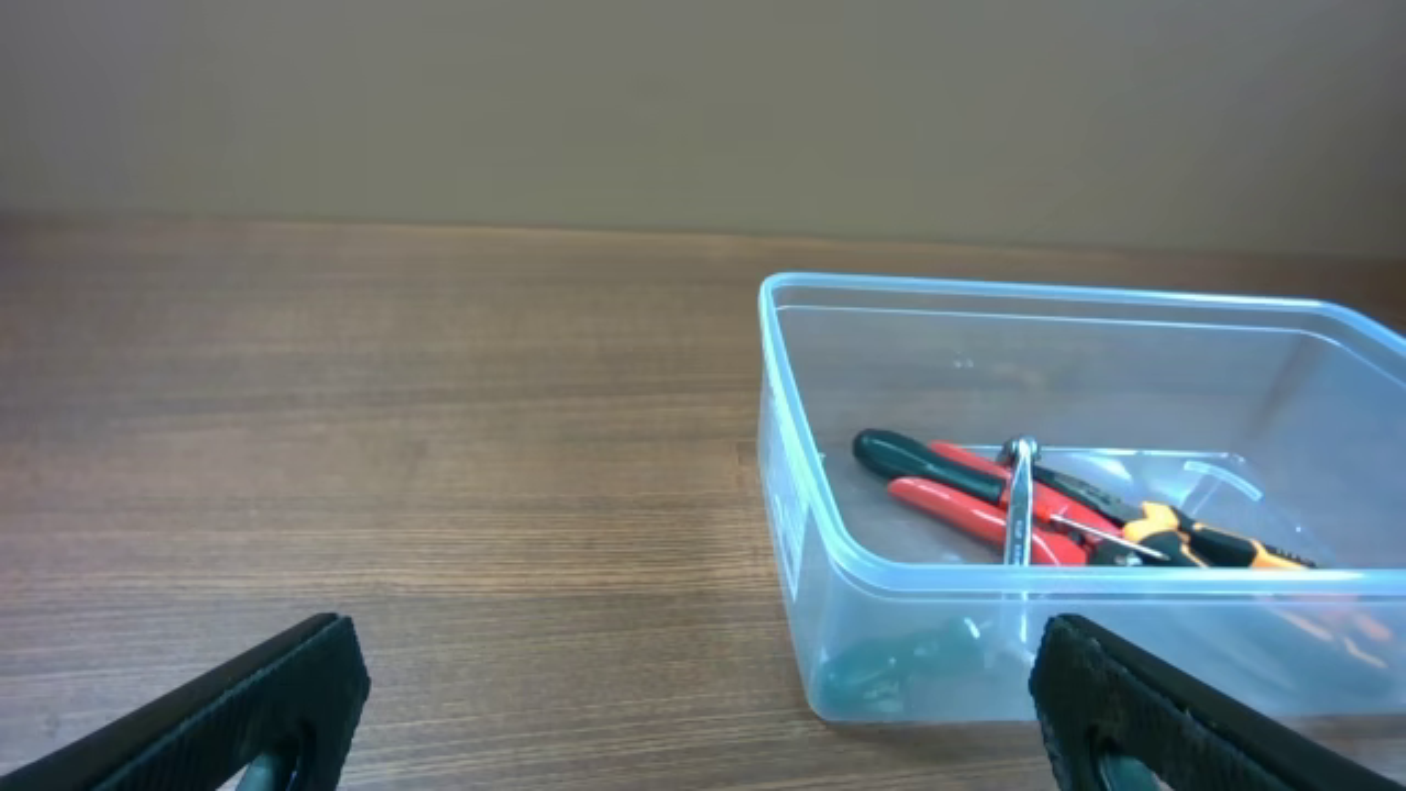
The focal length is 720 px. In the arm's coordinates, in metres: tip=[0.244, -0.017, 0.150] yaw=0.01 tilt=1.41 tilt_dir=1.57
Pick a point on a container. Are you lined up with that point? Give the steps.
Container: pixel (1213, 403)
Going straight down, the gripper lands: below the image
Gap right in the image ≈ 0.294 m
Gap up in the image ≈ 0.261 m
Image right, in the arm's axes = (cos(yaw), sin(yaw)) = (cos(0.01), sin(0.01)) = (1.000, 0.010)
Image up, in the arm's axes = (-sin(yaw), cos(yaw)) = (-0.010, 1.000)
Move = gap right × image right + gap up × image up = 0.294 × (1.000, 0.010) + 0.261 × (-0.010, 1.000) = (0.291, 0.264) m
Target = tip + move = (0.244, -0.017) + (0.291, 0.264) = (0.535, 0.247) m
Length of the move = √(0.291² + 0.264²) = 0.393 m
Lined up (within 0.02 m)? 0.393 ≥ 0.02, so no
